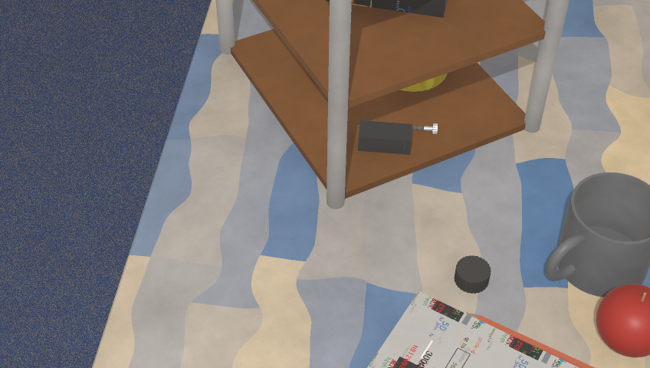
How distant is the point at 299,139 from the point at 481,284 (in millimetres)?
270

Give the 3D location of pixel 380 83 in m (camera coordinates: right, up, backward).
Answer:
(0.054, 0.097, -0.979)

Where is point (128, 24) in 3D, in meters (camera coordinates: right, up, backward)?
(-0.464, 0.378, -2.374)

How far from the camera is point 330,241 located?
1026 mm

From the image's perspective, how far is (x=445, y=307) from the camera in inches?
36.66

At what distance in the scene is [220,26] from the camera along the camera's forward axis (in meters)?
1.194

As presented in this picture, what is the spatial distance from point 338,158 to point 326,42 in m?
0.121

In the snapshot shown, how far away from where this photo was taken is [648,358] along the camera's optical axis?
3.063 feet

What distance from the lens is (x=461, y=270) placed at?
980 millimetres

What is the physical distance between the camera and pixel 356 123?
1.131 metres

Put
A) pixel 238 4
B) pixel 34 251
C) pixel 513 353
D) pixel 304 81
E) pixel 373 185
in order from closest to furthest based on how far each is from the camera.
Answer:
pixel 513 353
pixel 373 185
pixel 304 81
pixel 238 4
pixel 34 251

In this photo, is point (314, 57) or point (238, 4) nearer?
point (314, 57)

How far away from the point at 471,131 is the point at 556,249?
0.228 meters

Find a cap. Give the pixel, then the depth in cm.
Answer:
[472, 274], 97.7 cm

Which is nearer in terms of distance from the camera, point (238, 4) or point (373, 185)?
point (373, 185)

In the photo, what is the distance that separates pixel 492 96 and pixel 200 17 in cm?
135.9

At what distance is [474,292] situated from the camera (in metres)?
0.982

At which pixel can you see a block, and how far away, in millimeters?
(385, 137), 1085 millimeters

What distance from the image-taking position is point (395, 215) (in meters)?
1.050
